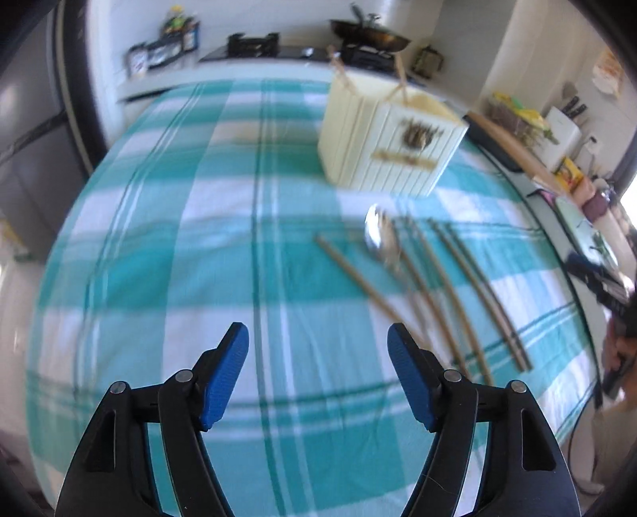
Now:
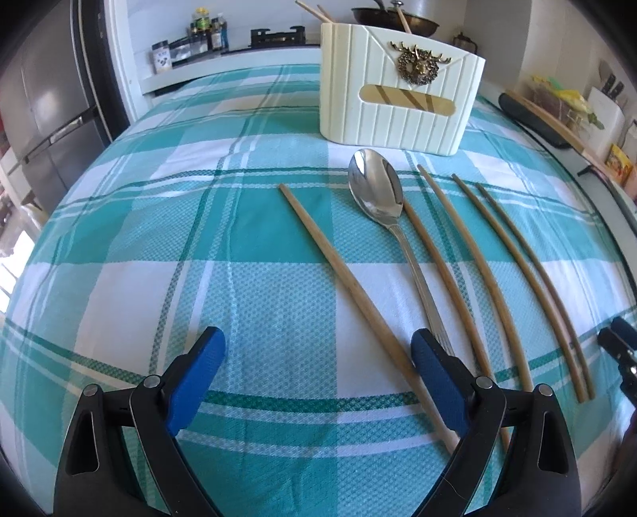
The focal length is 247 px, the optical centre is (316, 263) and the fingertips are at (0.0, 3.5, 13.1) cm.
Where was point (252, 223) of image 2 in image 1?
[304, 271]
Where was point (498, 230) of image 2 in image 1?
[460, 261]
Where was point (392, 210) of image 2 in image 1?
[395, 256]
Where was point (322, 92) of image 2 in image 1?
[335, 148]
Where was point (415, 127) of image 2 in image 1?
[404, 178]
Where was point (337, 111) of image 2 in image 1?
[348, 169]
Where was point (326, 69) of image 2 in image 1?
[344, 137]
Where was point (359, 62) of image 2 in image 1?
[374, 135]
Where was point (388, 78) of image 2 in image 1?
[394, 145]
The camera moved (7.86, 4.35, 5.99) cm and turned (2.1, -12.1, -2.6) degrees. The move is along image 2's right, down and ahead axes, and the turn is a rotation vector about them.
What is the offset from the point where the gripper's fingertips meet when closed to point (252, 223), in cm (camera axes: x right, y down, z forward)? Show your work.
Match in image 1: (304, 271)
Lens distortion: small
Without the rotation = (304, 271) rotated by (-2.1, 12.1, 2.6) degrees = (356, 281)
Parallax in x = 356 - 252 = 104 px
Pixels from centre = 356 - 316 = 40 px
Depth = (focal length * move right - pixels from centre * move ahead) / parallax = (247 * 7.86 - 40 * 5.99) / 104 = (1941.42 - 239.6) / 104 = 1701.82 / 104 = 16.4 cm
Right of the camera = (x - centre x) * depth / focal length = (252 - 316) * 16.4 / 247 = -4.2 cm
Down from the camera = (y - centre y) * depth / focal length = (223 - 263) * 16.4 / 247 = -2.7 cm
From the fingertips = (right, down, depth) - fingertips = (-4.2, -2.7, 16.4) - (0.0, 3.5, 13.1) = (-4.2, -6.2, 3.3) cm
Would closing now pinch that exact spot? no
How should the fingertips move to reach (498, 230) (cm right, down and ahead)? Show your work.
Match in image 1: (460, 261)
Lens distortion: too large to triangulate
Depth: about 16.1 cm
Right of the camera: about 15.0 cm
Down from the camera: about -2.7 cm
From the fingertips = (right, down, depth) - fingertips = (15.0, -2.7, 16.1) - (0.0, 3.5, 13.1) = (15.0, -6.2, 3.0) cm
Would closing now pinch that exact spot? no
